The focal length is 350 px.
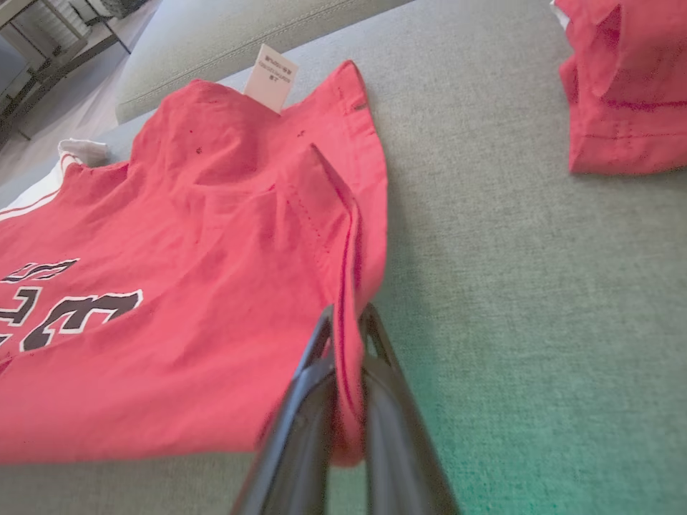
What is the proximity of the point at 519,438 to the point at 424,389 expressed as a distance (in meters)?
0.033

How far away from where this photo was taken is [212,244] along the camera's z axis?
0.573 feet

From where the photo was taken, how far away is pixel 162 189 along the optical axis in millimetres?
234

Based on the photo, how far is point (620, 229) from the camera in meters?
0.127

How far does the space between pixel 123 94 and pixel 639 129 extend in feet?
2.184

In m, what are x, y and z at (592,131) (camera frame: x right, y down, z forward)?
(0.093, -0.047, 0.133)

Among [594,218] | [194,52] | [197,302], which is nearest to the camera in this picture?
[594,218]

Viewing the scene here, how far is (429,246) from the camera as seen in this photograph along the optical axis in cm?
14.9

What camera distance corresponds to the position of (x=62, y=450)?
13.7cm

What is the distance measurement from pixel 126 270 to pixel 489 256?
0.192 metres

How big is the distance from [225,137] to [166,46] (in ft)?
1.528

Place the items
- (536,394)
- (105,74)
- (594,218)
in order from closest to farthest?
1. (536,394)
2. (594,218)
3. (105,74)

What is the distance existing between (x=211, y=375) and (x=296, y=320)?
39 millimetres

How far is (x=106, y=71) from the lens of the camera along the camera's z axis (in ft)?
6.575

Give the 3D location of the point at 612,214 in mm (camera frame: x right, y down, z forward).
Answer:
(100, -16, 130)

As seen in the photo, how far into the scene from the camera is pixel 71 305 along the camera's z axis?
20.0 centimetres

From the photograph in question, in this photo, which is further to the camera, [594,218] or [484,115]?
[484,115]

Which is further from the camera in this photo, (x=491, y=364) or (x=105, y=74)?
(x=105, y=74)

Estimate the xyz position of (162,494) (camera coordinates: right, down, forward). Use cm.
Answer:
(-7.7, 10.0, 13.9)

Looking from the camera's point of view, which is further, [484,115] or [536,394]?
[484,115]

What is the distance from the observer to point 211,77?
51.5 cm

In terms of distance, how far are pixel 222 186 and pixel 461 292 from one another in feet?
0.465

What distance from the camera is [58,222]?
0.272 metres
